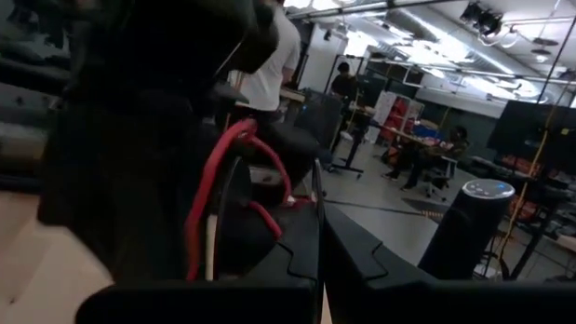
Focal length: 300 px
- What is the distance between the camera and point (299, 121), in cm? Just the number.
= 317.4
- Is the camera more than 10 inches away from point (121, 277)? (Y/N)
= N
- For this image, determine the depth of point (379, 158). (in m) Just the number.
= 5.530
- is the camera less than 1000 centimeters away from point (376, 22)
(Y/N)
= Y
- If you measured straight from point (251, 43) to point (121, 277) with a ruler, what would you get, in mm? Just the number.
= 108
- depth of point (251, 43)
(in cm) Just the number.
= 13.7
